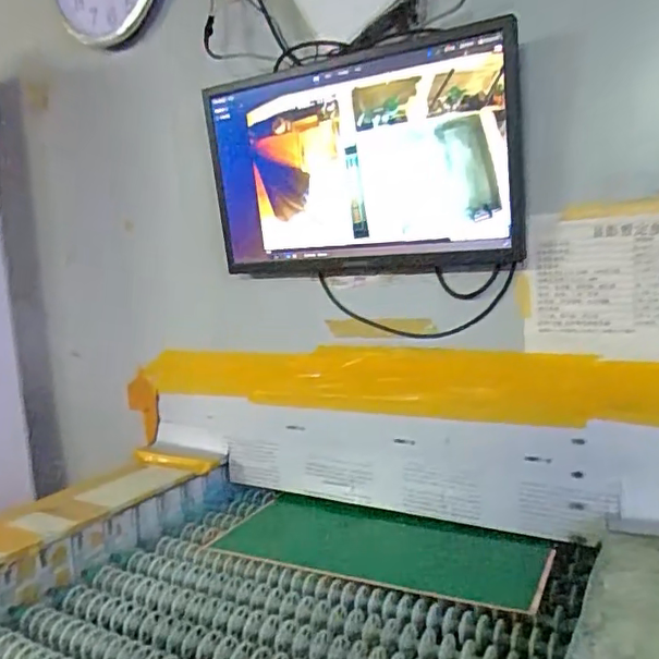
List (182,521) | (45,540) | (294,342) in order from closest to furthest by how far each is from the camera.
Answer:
(45,540) < (182,521) < (294,342)

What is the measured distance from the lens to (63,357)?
1.258m

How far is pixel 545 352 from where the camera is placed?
2.760 ft

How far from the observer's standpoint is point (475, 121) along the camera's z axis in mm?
784

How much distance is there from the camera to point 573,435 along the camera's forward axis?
83.3 centimetres

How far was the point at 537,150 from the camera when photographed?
834mm

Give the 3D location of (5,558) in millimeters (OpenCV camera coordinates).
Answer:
(-424, 301, 808)

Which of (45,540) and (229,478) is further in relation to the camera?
(229,478)

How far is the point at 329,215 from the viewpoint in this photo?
942 mm

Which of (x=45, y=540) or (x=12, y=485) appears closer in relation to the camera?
(x=45, y=540)

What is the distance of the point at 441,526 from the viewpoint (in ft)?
3.096

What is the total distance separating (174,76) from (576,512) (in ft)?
2.976

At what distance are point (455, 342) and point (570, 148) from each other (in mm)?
309

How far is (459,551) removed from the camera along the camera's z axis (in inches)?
35.46

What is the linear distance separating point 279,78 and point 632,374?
2.118ft

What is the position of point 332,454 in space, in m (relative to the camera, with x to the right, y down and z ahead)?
(0.006, 0.216, 1.047)

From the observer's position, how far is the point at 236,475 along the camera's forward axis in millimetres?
1155

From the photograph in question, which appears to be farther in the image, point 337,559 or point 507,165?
point 337,559

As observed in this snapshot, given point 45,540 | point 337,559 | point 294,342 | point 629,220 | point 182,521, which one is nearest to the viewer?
point 629,220

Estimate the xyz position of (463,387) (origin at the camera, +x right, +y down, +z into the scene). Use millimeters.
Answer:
(198, 85, 895)

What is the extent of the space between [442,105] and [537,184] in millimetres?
179

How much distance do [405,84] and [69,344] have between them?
2.774 ft

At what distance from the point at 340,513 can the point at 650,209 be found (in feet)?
2.142
